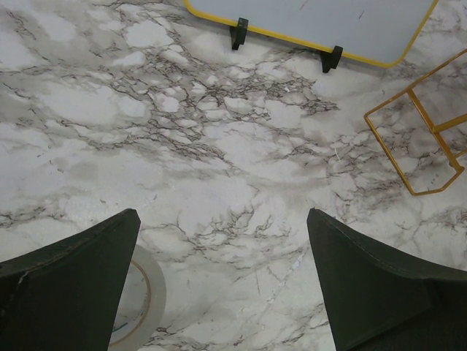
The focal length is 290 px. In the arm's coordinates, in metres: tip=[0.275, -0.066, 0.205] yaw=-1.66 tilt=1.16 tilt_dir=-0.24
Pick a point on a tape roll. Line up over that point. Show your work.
Tape roll: at (132, 336)
Where the gripper would land: (176, 237)
Error right in the image ≈ -0.040 m
Error up in the image ≈ -0.090 m
Image right, in the arm's axes = (cos(yaw), sin(yaw)) = (cos(-1.66), sin(-1.66)) = (-0.089, -0.996)
Image up, in the arm's axes = (-sin(yaw), cos(yaw)) = (0.996, -0.089)
Move = error right · image right + error up · image up = -0.040 · (-0.089, -0.996) + (-0.090) · (0.996, -0.089) = (-0.086, 0.048) m
Goal = tip + move = (0.275, -0.066) + (-0.086, 0.048) = (0.189, -0.018) m
Length of the move = √((-0.086)² + 0.048²) = 0.098 m
Lined up before the move (within 0.02 m)? 0.098 ≥ 0.02, so no
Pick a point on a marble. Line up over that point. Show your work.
Marble: at (133, 109)
Where the gripper would land: (176, 237)
Error right in the image ≈ -0.059 m
Error up in the image ≈ 0.149 m
Image right, in the arm's axes = (cos(yaw), sin(yaw)) = (cos(-1.66), sin(-1.66)) = (-0.089, -0.996)
Image up, in the arm's axes = (-sin(yaw), cos(yaw)) = (0.996, -0.089)
Move = error right · image right + error up · image up = -0.059 · (-0.089, -0.996) + 0.149 · (0.996, -0.089) = (0.154, 0.046) m
Goal = tip + move = (0.275, -0.066) + (0.154, 0.046) = (0.429, -0.020) m
Length of the move = √(0.154² + 0.046²) = 0.161 m
Lined up before the move (within 0.02 m)? 0.161 ≥ 0.02, so no
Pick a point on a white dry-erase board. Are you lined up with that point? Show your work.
White dry-erase board: at (375, 31)
Where the gripper would land: (176, 237)
Error right in the image ≈ 0.264 m
Error up in the image ≈ 0.297 m
Image right, in the arm's axes = (cos(yaw), sin(yaw)) = (cos(-1.66), sin(-1.66)) = (-0.089, -0.996)
Image up, in the arm's axes = (-sin(yaw), cos(yaw)) = (0.996, -0.089)
Move = error right · image right + error up · image up = 0.264 · (-0.089, -0.996) + 0.297 · (0.996, -0.089) = (0.272, -0.289) m
Goal = tip + move = (0.275, -0.066) + (0.272, -0.289) = (0.547, -0.355) m
Length of the move = √(0.272² + (-0.289)²) = 0.397 m
Lined up (within 0.02 m)? 0.397 ≥ 0.02, so no
